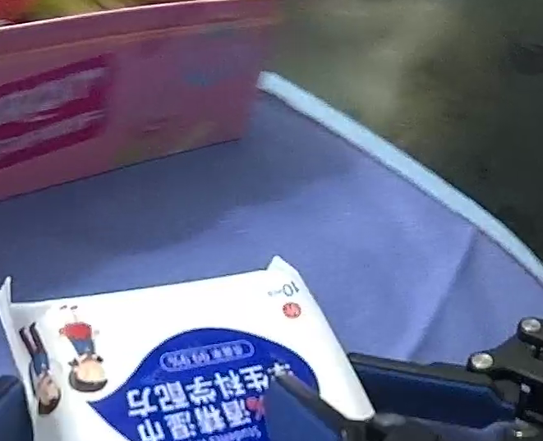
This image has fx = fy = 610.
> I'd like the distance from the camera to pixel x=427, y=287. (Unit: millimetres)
about 242 mm
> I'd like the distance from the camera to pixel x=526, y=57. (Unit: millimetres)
about 397 mm
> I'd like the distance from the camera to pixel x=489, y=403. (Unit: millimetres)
about 161 mm
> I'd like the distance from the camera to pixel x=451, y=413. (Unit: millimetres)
about 167 mm
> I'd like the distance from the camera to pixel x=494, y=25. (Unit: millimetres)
about 400 mm
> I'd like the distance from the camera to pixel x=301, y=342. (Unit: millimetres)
about 162 mm
